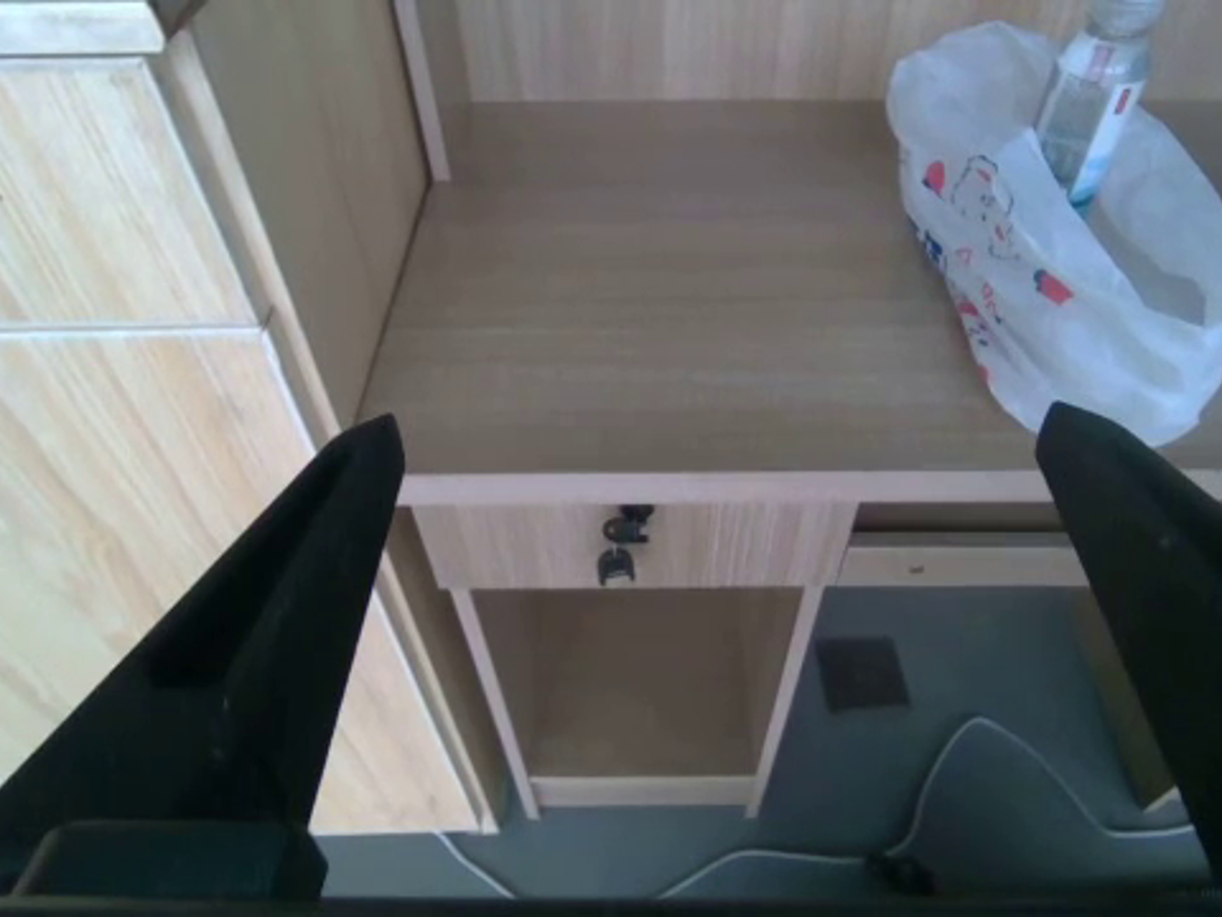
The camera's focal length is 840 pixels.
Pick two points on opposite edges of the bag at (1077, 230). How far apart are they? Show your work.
Actual size ≈ 18.7 cm
Opposite edges: (948, 291), (1204, 171)
Apparent size = √((1204 - 948)² + (291 - 171)²) = 283 px
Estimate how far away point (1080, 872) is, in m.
0.970
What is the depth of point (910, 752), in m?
1.051
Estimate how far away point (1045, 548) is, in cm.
55.8
